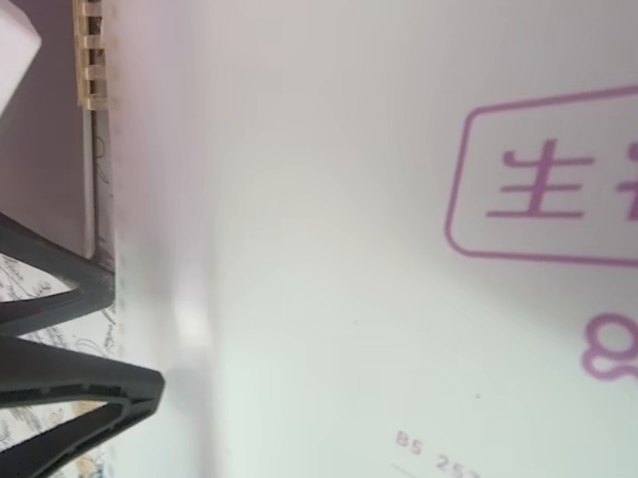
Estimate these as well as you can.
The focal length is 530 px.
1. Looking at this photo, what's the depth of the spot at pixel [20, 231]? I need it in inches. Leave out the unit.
6.4
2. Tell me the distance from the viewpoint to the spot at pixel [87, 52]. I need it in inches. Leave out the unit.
6.8
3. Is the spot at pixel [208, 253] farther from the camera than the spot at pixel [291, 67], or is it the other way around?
spot at pixel [208, 253]
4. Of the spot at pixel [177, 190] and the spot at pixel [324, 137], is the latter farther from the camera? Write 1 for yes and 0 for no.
0
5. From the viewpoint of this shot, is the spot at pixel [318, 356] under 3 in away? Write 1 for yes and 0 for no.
0
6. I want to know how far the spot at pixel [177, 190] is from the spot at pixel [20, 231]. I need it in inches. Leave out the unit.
2.2
